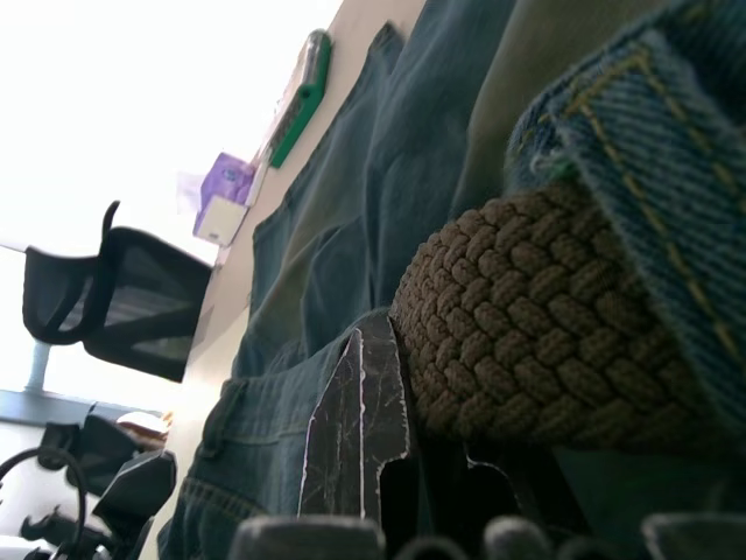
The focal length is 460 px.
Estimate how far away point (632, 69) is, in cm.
5.8
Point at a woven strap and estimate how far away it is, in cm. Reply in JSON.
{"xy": [532, 333], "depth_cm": 5.7}
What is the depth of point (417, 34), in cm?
25.5
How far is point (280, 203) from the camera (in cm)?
53.9
